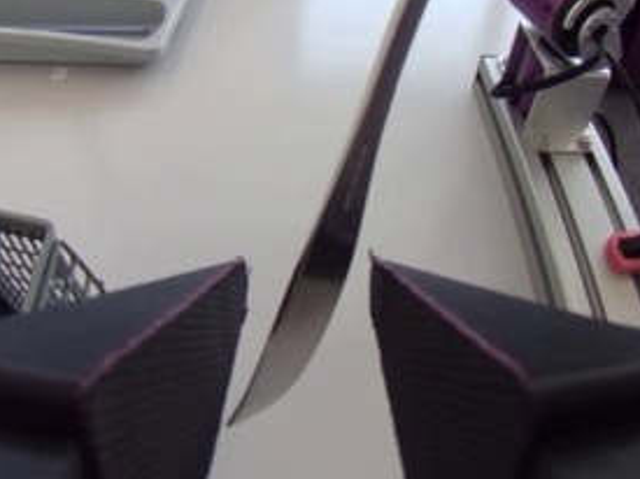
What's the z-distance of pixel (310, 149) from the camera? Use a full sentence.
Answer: The estimated depth of pixel (310, 149) from the camera is 0.406m.
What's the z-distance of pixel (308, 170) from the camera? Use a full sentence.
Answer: The estimated depth of pixel (308, 170) from the camera is 0.393m.
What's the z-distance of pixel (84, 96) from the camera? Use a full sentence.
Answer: The estimated depth of pixel (84, 96) from the camera is 0.428m.
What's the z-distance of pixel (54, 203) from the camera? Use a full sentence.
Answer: The estimated depth of pixel (54, 203) from the camera is 0.361m.
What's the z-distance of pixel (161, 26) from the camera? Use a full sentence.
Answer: The estimated depth of pixel (161, 26) from the camera is 0.441m.
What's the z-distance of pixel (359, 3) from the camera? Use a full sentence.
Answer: The estimated depth of pixel (359, 3) from the camera is 0.532m.
